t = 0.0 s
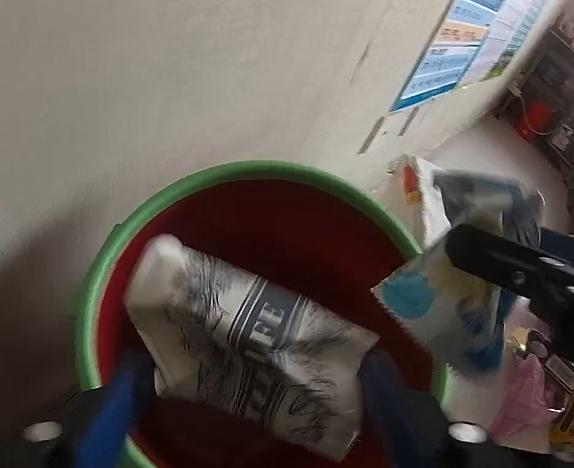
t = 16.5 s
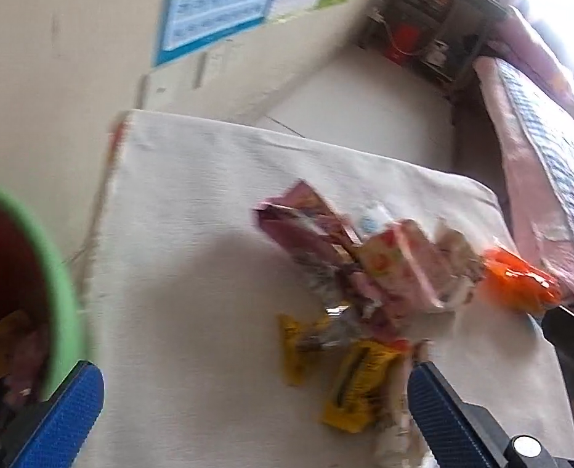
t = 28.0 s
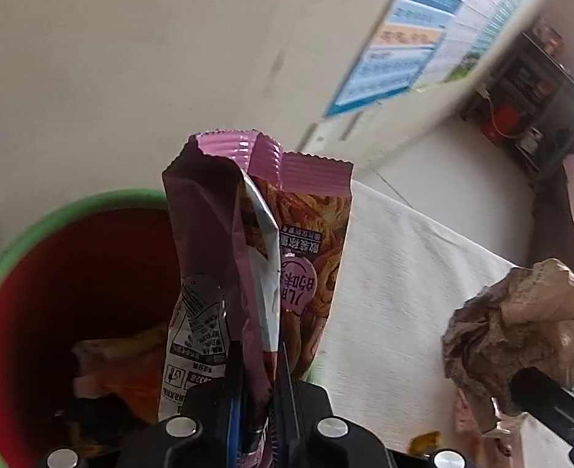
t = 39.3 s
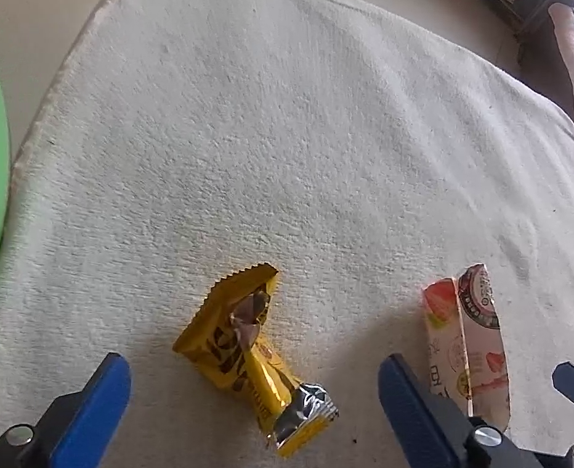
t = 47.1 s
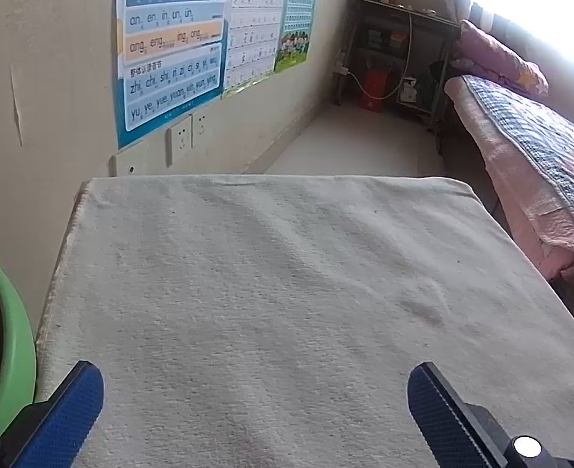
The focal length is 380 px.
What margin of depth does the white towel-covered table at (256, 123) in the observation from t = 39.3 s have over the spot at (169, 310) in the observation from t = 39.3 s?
about 5.3 centimeters
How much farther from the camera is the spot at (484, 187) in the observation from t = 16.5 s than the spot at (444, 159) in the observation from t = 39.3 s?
29.8 centimeters
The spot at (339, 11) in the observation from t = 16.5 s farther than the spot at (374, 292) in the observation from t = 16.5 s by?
about 110.4 centimeters
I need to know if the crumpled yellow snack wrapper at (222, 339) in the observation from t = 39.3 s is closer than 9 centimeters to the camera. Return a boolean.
false
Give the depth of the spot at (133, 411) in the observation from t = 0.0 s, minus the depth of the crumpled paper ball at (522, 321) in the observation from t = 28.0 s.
-5.8 centimeters
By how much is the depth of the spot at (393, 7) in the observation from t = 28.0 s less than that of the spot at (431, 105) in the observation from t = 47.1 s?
177.9 centimeters
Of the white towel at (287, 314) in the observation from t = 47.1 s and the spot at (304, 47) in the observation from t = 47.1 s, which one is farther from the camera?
the spot at (304, 47) in the observation from t = 47.1 s
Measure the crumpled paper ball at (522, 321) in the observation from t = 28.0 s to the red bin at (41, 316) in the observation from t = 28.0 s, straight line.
about 35.1 centimeters
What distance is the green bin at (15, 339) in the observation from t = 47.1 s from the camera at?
about 19.3 centimeters
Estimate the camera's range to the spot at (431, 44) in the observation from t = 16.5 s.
about 208.6 centimeters
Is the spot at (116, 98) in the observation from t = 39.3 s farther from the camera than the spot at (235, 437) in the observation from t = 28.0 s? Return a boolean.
true
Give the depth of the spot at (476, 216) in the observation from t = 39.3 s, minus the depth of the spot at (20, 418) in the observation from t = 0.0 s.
-13.1 centimeters
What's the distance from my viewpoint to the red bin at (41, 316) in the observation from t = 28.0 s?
about 27.8 centimeters
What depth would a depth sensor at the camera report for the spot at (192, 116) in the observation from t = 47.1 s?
about 81.3 centimeters
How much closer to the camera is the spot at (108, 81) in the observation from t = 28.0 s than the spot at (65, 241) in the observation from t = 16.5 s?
33.4 centimeters
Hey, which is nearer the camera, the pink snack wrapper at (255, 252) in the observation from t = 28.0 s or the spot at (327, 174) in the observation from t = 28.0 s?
the pink snack wrapper at (255, 252) in the observation from t = 28.0 s
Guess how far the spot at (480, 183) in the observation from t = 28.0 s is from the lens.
about 172.7 centimeters
